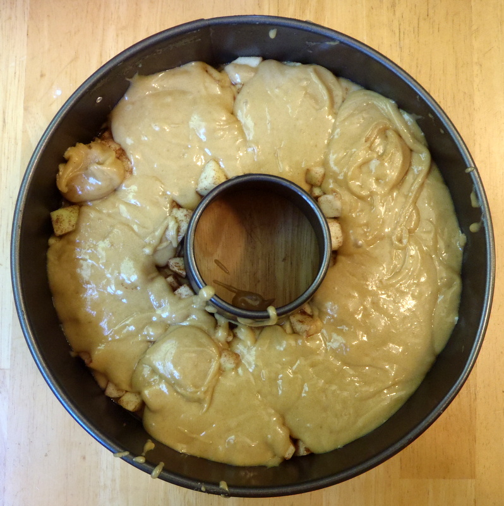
(1) How much distance lies between point x=427, y=303 and the bundt pan at x=227, y=50, point to point? Report lengths in cm. No need to be exact. Tell me briefly.
Solution: Roughly 18 cm.
(2) Quick one: depth of the bundt pan? Report lengths in cm. No need to be exact. Answer in a sentence.
Solution: I'd say 37 cm.
(3) Looking at this photo, what's the depth of point x=296, y=269? Report lengths in cm. No need to be exact. Tell me briefly.
Solution: 37 cm from the camera.
(4) Compute the depth of point x=427, y=303 in camera coordinates. Report lengths in cm. No need to be exact. Tell me briefly.
Solution: 36 cm from the camera.
(5) Quick sanity check: point x=96, y=309 more than 50 cm out from the camera? Yes or no?
Solution: No
(6) What depth does the camera see point x=126, y=346 at? Report lengths in cm. No need to be exact. Answer in a sentence.
Solution: The camera is 35 cm from point x=126, y=346.
(7) Tell me the distance between point x=126, y=346 and point x=296, y=269. Report lengths in cm. No need to be exact. Answer in a sentence.
Solution: It comes to 10 cm.
